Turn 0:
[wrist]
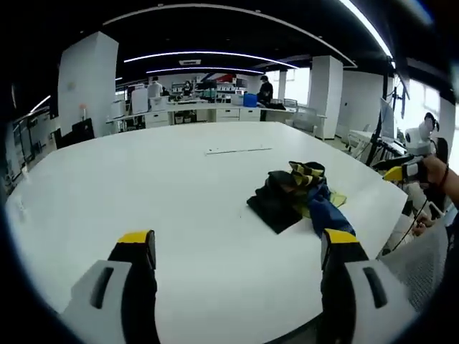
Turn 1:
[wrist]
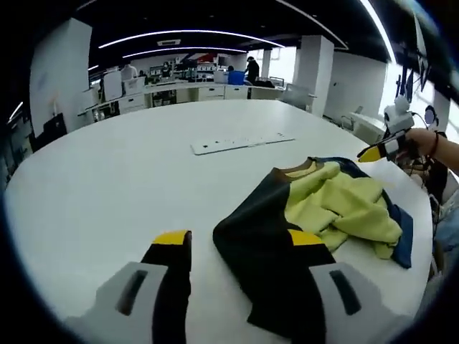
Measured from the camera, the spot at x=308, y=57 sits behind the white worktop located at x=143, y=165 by 2.8 m.
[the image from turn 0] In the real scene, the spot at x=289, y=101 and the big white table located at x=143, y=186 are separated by 4.8 m, point to point.
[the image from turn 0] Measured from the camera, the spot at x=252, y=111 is 2.5 m away.
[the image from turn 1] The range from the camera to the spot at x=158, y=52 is 4.1 m.
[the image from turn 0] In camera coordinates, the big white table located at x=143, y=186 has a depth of 0.4 m.
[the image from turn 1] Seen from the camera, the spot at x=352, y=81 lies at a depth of 3.0 m.
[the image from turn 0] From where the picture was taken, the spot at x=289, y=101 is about 4.2 m away.
